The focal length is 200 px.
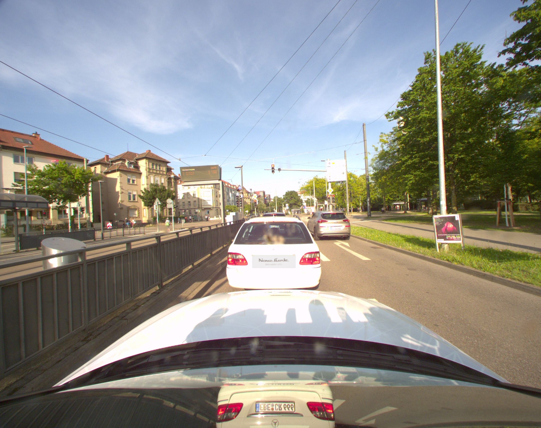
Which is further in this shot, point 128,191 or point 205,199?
point 205,199

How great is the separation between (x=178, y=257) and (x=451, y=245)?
872 centimetres

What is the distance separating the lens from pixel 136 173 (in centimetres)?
4720

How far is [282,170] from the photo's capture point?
1936cm

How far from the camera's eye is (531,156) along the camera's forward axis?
8864 mm

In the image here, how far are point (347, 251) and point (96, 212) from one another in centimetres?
5741

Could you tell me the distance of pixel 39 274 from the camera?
6.25 metres

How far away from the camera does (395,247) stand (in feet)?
26.2

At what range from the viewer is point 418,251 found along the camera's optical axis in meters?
6.84

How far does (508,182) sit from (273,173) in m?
16.2

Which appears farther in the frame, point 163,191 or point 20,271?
point 163,191

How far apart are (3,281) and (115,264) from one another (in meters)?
6.46

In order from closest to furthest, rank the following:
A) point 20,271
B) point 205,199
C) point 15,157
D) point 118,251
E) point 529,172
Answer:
point 118,251, point 20,271, point 529,172, point 15,157, point 205,199

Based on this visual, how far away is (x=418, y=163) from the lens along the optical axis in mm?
14936

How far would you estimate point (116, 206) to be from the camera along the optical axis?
44281 millimetres

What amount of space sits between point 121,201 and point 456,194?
54793 mm

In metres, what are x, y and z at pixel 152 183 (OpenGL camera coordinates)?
(-29.31, 6.88, -48.53)

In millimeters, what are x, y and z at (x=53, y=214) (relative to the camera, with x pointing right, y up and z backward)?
(-36081, -282, -33028)

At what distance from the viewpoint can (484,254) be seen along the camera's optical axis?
18.8 feet

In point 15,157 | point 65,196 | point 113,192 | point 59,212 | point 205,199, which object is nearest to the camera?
point 65,196

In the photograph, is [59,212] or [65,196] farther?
[59,212]

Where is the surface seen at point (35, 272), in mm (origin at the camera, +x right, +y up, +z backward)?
(-7676, -1899, -6502)

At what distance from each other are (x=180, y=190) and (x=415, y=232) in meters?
81.5
